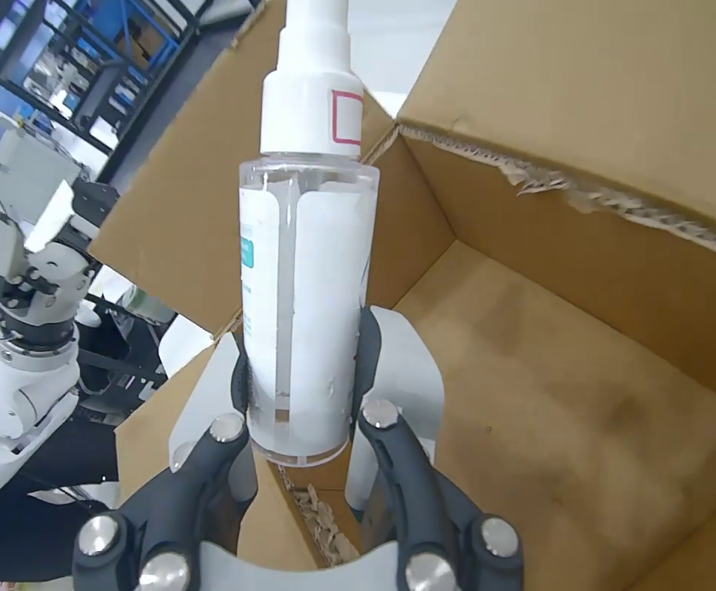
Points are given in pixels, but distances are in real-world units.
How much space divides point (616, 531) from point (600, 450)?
0.05m

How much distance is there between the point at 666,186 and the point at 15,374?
0.54m

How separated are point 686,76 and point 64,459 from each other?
0.94 m

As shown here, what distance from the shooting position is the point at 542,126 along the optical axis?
0.684 feet

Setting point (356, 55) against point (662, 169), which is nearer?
point (662, 169)

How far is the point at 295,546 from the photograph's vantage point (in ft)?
0.59

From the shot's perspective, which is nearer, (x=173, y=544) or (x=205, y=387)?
(x=173, y=544)

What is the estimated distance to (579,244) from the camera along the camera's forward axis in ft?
0.79

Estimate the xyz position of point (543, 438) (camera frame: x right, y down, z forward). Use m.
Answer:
(0.144, 0.115, 0.288)

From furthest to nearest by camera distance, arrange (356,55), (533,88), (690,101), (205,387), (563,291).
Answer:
(356,55) > (563,291) > (533,88) > (690,101) > (205,387)

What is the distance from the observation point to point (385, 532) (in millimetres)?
68

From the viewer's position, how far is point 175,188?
262mm

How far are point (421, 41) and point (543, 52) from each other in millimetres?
1692

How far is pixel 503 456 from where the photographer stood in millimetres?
296

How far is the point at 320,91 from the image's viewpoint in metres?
0.09

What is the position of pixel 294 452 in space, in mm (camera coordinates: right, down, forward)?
(-21, 52, 111)

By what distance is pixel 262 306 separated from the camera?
100mm

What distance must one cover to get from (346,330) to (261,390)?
0.106 feet

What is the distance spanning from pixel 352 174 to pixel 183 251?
0.23 m

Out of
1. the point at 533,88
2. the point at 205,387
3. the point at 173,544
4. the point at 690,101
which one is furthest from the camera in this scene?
the point at 533,88

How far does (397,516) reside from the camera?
66mm

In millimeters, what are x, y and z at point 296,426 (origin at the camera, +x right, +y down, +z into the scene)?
(-19, 42, 107)

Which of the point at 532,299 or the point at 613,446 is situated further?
the point at 532,299
